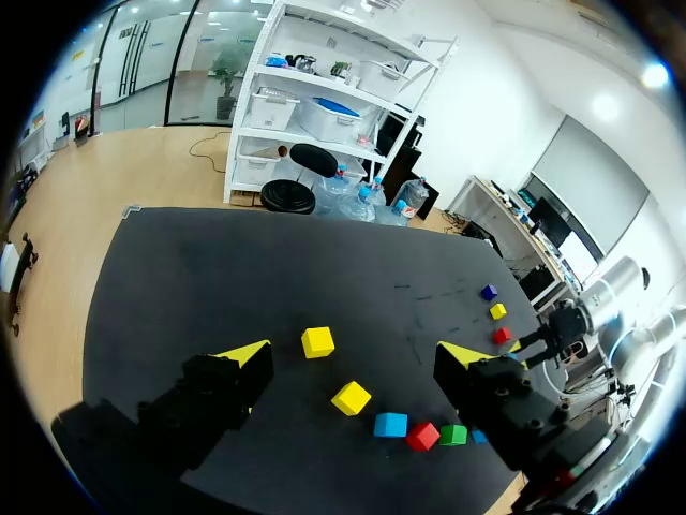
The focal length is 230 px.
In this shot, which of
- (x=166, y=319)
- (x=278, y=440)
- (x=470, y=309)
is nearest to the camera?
(x=278, y=440)

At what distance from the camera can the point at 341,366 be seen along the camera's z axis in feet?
0.90

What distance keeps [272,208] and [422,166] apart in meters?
1.93

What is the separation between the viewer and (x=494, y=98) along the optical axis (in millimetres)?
1699

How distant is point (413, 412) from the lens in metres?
0.26

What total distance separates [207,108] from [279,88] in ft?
6.44

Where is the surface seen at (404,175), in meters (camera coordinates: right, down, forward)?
(0.473, -0.801, 1.934)

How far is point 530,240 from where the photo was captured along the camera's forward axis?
1.96m

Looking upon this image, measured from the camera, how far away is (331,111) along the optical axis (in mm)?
1124

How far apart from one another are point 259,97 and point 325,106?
459 millimetres

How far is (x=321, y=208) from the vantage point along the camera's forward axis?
1.39 m

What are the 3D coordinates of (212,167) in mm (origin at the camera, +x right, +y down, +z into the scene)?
(-1267, -853, 1619)

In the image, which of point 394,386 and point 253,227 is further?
point 253,227

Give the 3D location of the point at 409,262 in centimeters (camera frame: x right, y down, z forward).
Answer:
(12.7, 0.0, 49.4)

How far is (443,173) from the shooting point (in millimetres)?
2459

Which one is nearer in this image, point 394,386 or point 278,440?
point 278,440

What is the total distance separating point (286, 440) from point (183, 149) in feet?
8.57

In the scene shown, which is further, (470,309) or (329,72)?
(329,72)

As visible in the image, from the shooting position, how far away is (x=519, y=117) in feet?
6.20

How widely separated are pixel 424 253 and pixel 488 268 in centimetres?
31.3

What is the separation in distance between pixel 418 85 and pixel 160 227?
2.29 meters

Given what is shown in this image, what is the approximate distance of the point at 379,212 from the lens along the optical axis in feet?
4.73

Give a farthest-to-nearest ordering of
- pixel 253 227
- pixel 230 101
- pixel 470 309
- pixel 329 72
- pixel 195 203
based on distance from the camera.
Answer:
pixel 230 101 → pixel 195 203 → pixel 329 72 → pixel 470 309 → pixel 253 227
